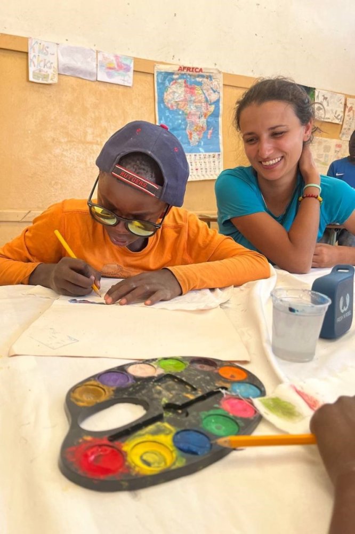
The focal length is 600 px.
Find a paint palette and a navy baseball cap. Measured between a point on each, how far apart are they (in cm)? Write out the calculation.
Paint palette: pixel (163, 424), depth ≈ 62.1 cm
Navy baseball cap: pixel (154, 149), depth ≈ 108.8 cm
Difference in the image plane ≈ 37.7 cm
Depth difference = 108.8 - 62.1 = 46.7 cm
Distance = √(difference in the image plane² + depth difference²) = √(37.7² + 46.7²) = 60.0 cm
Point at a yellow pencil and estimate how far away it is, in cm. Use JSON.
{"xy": [265, 440], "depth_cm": 58.2}
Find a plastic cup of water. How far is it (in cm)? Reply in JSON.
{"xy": [297, 322], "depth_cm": 79.9}
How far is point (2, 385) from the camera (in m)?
0.709
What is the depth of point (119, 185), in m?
1.066
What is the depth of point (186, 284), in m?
1.087
